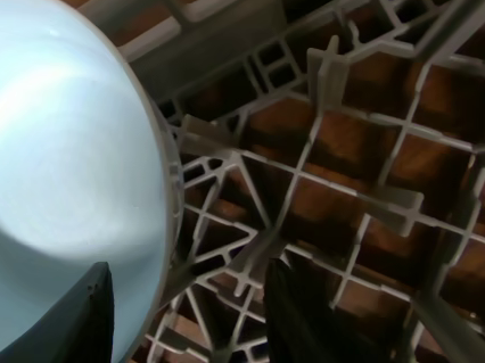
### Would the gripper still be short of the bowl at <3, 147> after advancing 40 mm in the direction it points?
Yes.

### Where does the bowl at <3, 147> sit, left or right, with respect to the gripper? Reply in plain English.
To bring the tool in line with the bowl at <3, 147>, nudge it left.

